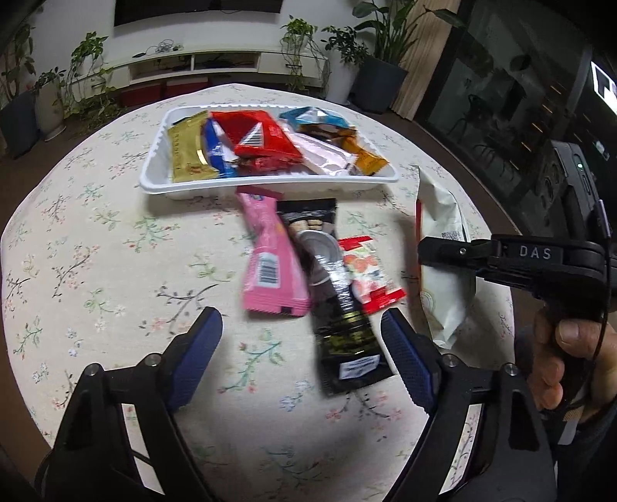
the black packet at pixel column 339, row 309 z distance from camera - 6 inches
distant one of the surface at column 292, row 347, the red-and-white packet at pixel column 366, row 274 - the red-and-white packet at pixel column 366, row 274
the surface at column 303, row 321 distance from lens - 7 inches
range to the surface at column 362, row 394 - 6 inches
the black packet at pixel column 339, row 309 → the surface at column 362, row 394 length - 3 inches
depth of the surface at column 413, row 234 - 10 inches
